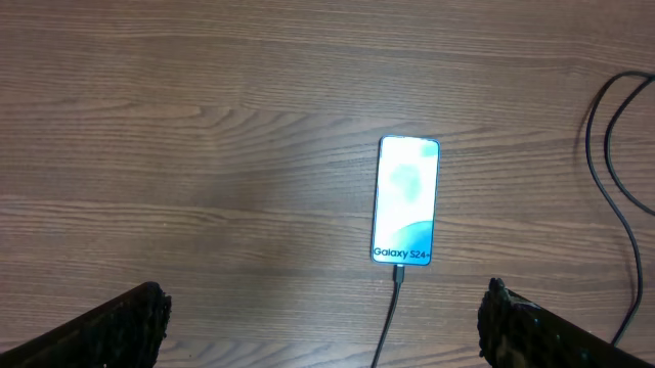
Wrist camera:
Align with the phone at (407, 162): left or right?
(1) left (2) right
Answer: 2
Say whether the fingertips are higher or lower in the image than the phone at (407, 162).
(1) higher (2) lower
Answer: 2
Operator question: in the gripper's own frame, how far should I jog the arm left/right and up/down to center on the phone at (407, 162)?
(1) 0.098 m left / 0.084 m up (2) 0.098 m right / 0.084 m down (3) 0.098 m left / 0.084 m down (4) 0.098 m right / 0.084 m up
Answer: 2
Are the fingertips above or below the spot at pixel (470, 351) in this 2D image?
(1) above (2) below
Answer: 1
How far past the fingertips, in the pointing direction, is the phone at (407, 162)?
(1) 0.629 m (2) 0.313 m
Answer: 2
